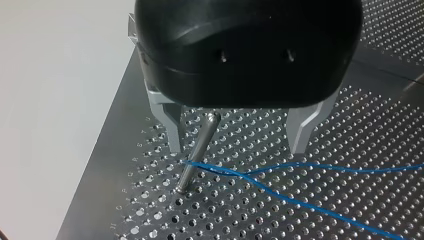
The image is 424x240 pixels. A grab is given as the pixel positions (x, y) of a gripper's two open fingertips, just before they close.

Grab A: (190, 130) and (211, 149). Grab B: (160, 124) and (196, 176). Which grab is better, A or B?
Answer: A

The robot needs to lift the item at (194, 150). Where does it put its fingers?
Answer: [[193, 119], [215, 153]]

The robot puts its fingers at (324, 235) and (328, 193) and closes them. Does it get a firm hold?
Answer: No

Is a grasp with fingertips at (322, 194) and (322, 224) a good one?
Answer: No

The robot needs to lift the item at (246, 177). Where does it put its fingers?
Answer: [[260, 211], [268, 170]]

